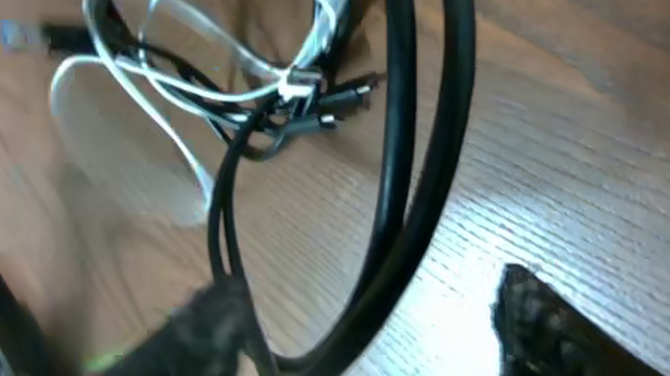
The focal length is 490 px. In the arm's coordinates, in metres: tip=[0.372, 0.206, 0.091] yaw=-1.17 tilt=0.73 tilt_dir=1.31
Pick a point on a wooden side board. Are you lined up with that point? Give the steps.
Wooden side board: at (651, 177)
Going straight down, the gripper lands at: (520, 238)
Gap right in the picture ~ 0.041 m
Gap up in the picture ~ 0.025 m
Picture right, in the arm's axes = (cos(yaw), sin(yaw)) = (cos(-1.17), sin(-1.17)) = (0.390, -0.921)
Picture up, in the arm's axes = (-sin(yaw), cos(yaw)) = (0.921, 0.390)
Move = gap right * picture right + gap up * picture up = 0.041 * (0.390, -0.921) + 0.025 * (0.921, 0.390) = (0.039, -0.028) m
New position = tip + move = (0.372, 0.206) + (0.039, -0.028) = (0.411, 0.178) m
Distance to move = sqrt(0.039**2 + (-0.028)**2) = 0.048 m
Lined up (within 0.02 m)? 0.048 >= 0.02, so no
